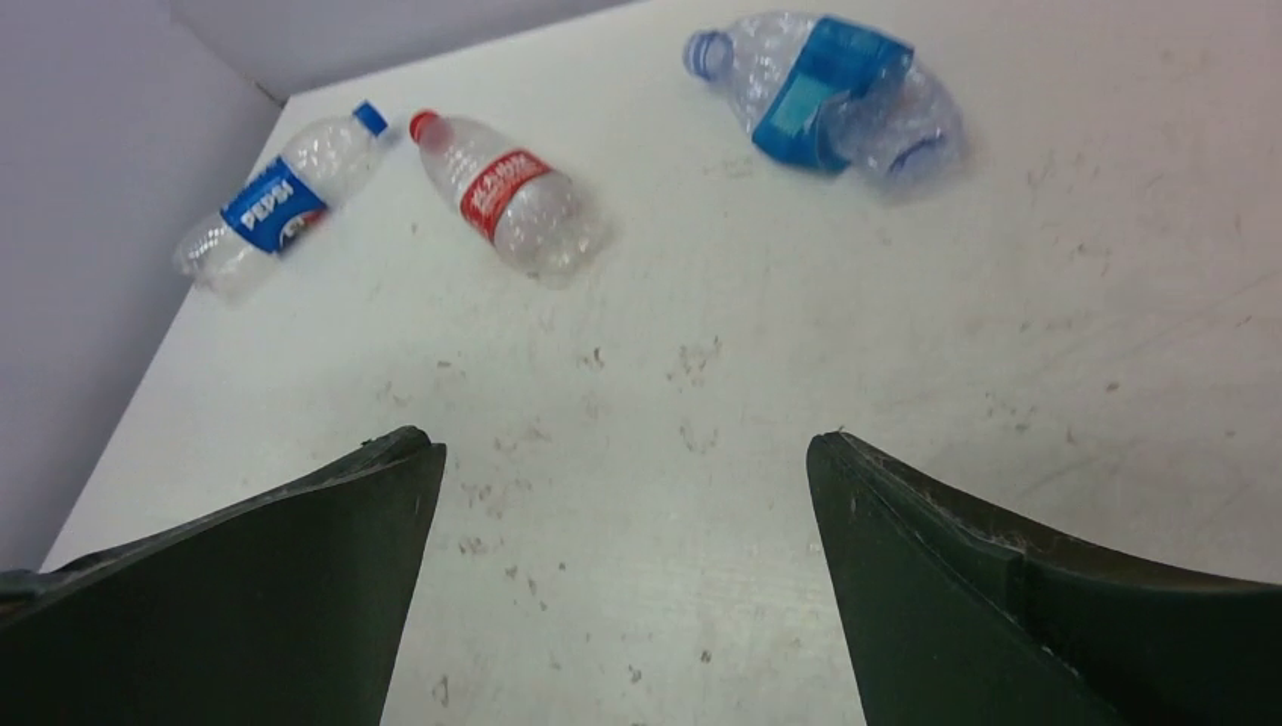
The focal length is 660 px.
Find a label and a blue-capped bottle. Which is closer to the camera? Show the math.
Label: at (274, 207), depth ≈ 59.5 cm
Blue-capped bottle: at (835, 99), depth ≈ 38.3 cm
Comparison: 38.3 < 59.5
Closer to the camera: blue-capped bottle
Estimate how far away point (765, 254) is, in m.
0.396
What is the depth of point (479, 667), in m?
0.355
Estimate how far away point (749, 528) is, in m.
0.327
